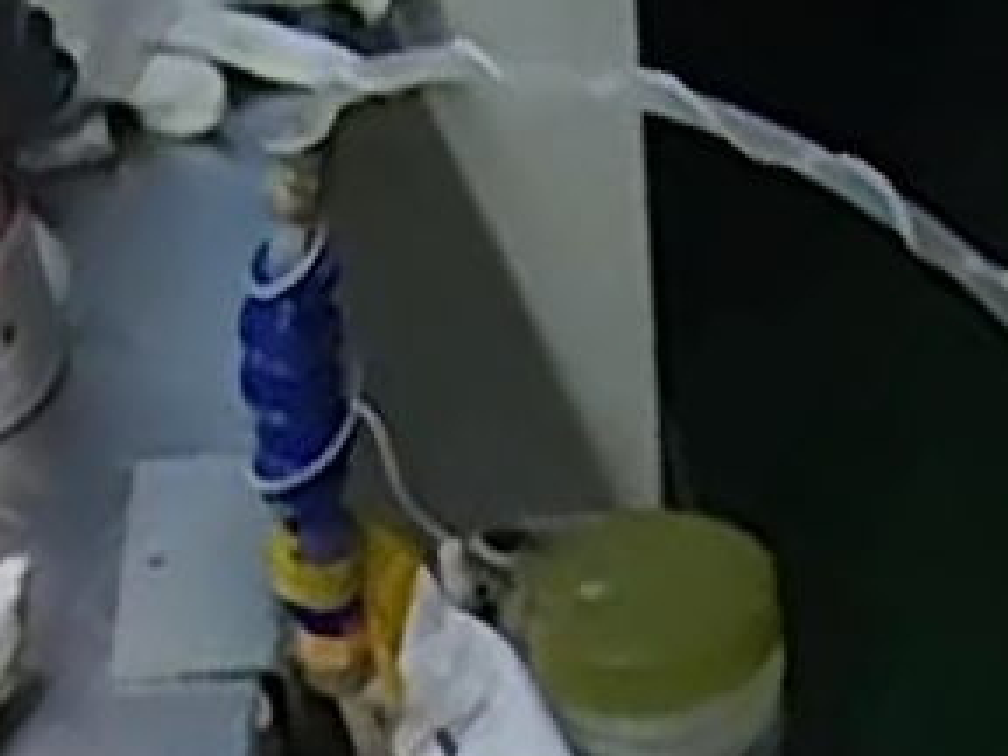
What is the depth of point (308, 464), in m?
0.648
